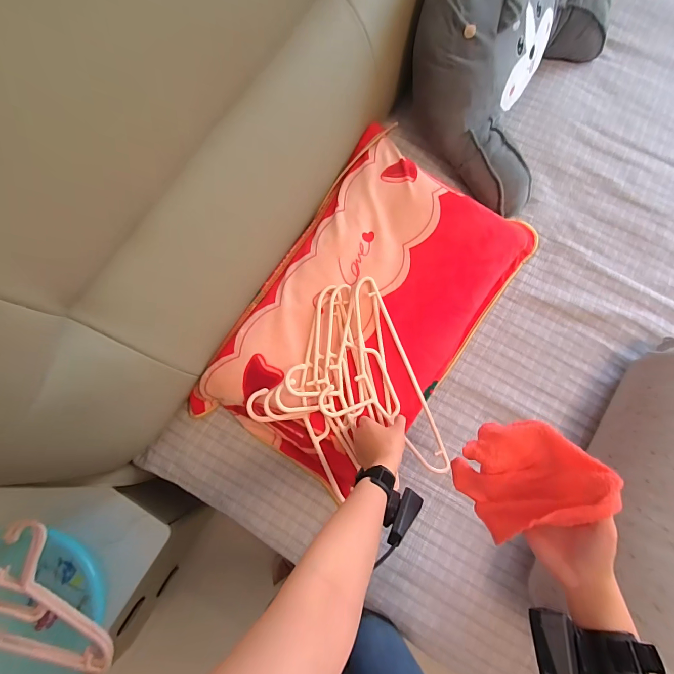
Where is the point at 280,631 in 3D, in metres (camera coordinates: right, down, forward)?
(-0.040, 0.211, 0.247)

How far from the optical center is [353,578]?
32.5cm

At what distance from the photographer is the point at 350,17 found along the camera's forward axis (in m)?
0.61

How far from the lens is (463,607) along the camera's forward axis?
63.6cm

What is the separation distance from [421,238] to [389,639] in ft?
2.41

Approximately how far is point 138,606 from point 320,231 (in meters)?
0.91

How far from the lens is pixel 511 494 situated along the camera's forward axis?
0.41 metres

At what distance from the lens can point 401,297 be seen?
685mm

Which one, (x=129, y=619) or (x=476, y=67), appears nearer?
(x=476, y=67)

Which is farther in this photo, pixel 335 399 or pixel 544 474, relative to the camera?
pixel 335 399

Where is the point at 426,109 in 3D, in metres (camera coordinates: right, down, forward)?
(0.198, -0.499, 0.776)

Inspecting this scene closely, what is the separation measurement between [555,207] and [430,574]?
2.796 ft

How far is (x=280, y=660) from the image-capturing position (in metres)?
0.23

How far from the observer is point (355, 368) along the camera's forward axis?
65.2 cm

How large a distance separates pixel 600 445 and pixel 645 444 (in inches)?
2.80

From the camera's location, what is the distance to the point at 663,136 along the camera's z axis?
86.3 cm

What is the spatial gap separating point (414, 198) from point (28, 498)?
116.3 centimetres

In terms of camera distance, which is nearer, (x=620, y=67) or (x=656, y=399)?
(x=656, y=399)

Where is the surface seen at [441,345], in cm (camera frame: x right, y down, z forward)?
(20.5, 1.8, 68.0)

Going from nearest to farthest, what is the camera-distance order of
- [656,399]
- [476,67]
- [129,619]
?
[656,399] → [476,67] → [129,619]

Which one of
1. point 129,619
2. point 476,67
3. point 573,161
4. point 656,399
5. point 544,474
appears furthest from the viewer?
point 573,161

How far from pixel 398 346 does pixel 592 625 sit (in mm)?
449

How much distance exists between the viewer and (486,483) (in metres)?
0.44
